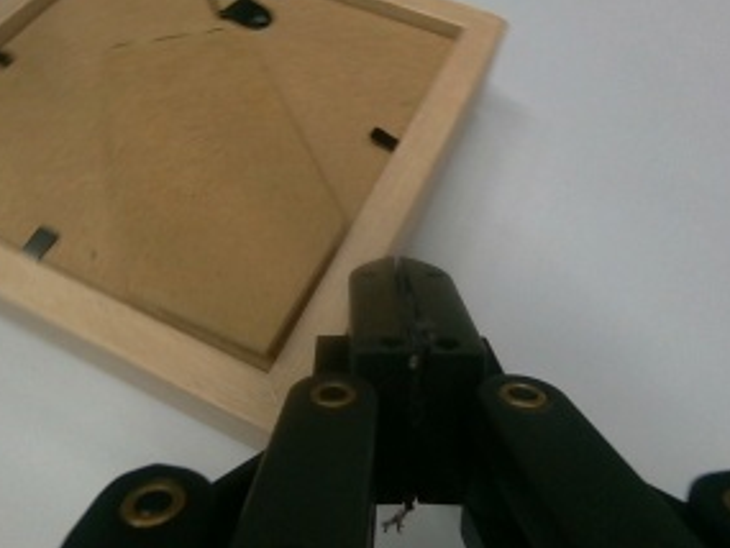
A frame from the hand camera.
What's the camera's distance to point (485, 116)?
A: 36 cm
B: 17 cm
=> B
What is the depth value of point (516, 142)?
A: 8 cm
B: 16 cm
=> B
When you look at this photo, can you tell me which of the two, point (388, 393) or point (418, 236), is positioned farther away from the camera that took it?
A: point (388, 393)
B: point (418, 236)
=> B
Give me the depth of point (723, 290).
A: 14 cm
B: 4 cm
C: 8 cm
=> A
